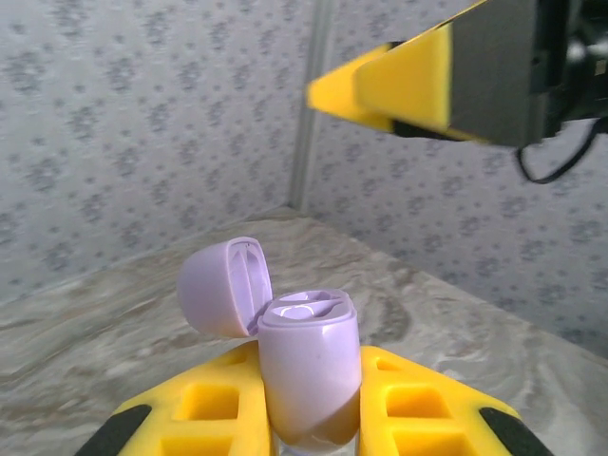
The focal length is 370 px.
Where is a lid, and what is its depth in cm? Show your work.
Pixel: (224, 289)
Opposite edges: (213, 246), (236, 336)
Size in the image = √((236 − 213)² + (336 − 246)²) = 93 px
True size ≈ 1.9 cm
Distance = focal length × true size ÷ size in the image = 370 × 1.9 ÷ 93 = 7.6 cm
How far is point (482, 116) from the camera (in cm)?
13.8
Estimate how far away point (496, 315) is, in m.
0.645
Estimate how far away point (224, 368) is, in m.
0.075
